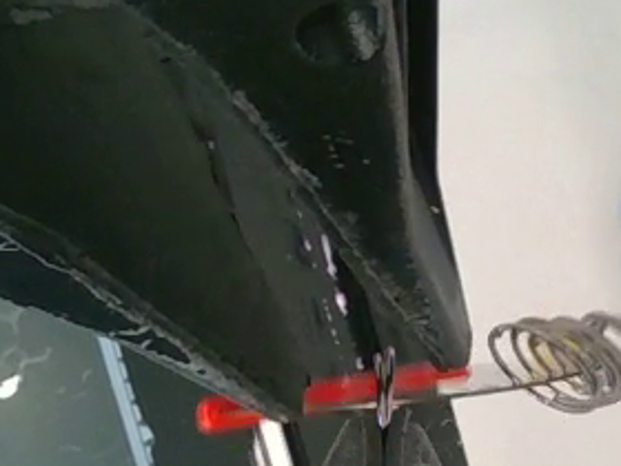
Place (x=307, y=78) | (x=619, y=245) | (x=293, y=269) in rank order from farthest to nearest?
(x=293, y=269), (x=619, y=245), (x=307, y=78)

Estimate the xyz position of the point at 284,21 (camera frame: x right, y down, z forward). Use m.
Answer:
(-0.002, -0.016, 0.075)

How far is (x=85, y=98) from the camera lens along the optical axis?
0.390 ft

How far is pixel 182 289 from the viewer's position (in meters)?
0.127

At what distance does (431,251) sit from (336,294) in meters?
0.336

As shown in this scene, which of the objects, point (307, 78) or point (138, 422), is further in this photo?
point (138, 422)

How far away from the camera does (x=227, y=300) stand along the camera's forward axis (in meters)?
0.138

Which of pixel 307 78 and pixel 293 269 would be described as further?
pixel 293 269

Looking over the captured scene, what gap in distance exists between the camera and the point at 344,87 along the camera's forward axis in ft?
0.284

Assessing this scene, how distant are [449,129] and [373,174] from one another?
1.149 feet

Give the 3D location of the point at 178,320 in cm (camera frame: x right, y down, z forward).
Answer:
(-1.7, 1.2, 12.5)

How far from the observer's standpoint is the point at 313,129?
92 millimetres

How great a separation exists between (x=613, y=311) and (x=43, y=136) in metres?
0.359

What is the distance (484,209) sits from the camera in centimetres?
44.0

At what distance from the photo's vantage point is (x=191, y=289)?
129 mm

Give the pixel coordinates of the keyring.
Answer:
[577,360]

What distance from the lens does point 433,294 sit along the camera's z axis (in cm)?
12.7
